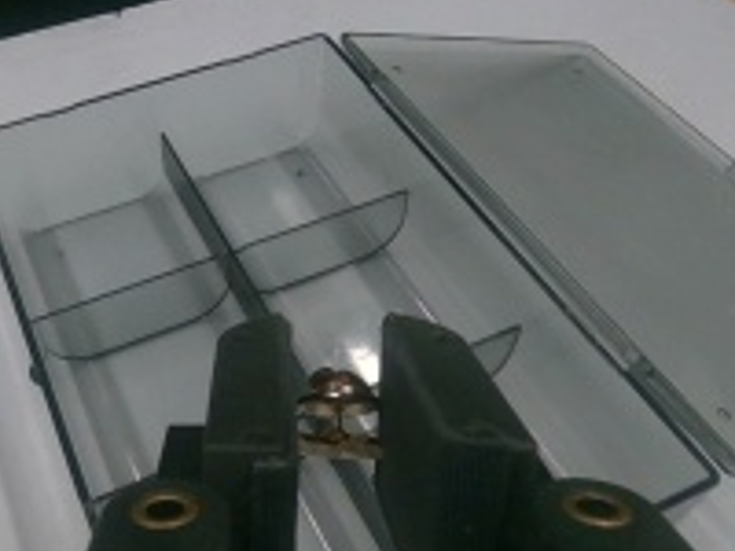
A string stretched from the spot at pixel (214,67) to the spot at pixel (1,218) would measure 8.6 cm.
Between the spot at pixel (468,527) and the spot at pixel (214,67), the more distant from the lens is the spot at pixel (214,67).
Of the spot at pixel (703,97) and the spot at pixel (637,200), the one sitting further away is the spot at pixel (703,97).
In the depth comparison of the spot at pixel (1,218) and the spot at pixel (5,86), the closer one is the spot at pixel (1,218).
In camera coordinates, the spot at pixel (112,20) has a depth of 35.5 cm.
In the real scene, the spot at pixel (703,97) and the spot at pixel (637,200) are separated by 7.6 cm, point to point.
